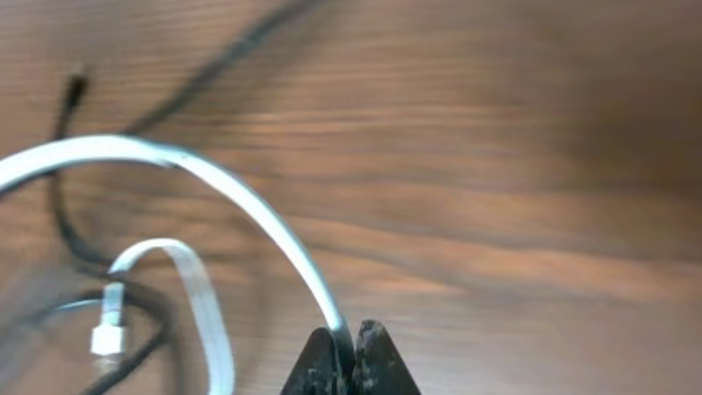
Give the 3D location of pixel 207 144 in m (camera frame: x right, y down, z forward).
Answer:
(-0.080, -0.030, 0.299)

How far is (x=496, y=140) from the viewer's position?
0.254 metres

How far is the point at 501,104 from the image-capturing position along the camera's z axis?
0.256 meters

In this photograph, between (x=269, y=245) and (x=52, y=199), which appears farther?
(x=52, y=199)

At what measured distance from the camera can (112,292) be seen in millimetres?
298

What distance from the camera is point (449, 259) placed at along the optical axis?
24.9 centimetres

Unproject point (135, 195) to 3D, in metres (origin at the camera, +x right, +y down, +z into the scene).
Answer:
(-0.123, -0.001, 0.306)

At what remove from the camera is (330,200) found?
27.1 cm

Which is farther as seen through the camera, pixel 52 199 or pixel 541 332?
pixel 52 199

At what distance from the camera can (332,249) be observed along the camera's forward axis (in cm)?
26.6

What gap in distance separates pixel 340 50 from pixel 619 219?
157 mm

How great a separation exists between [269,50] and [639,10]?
0.605ft

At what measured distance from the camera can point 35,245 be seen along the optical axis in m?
0.320

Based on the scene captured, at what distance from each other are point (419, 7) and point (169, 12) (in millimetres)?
155

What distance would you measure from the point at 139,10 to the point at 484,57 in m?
0.216

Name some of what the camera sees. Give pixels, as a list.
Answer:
- white cable [139,157]

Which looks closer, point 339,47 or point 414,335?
point 414,335

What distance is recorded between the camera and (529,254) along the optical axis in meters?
0.240
